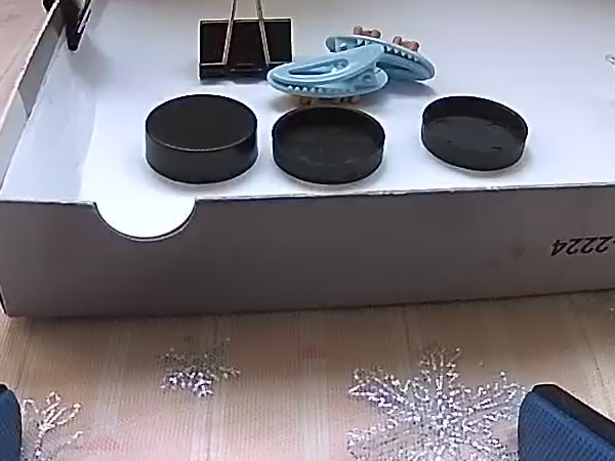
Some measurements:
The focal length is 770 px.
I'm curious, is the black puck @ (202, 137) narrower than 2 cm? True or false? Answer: False
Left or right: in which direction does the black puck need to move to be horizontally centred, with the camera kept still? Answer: right
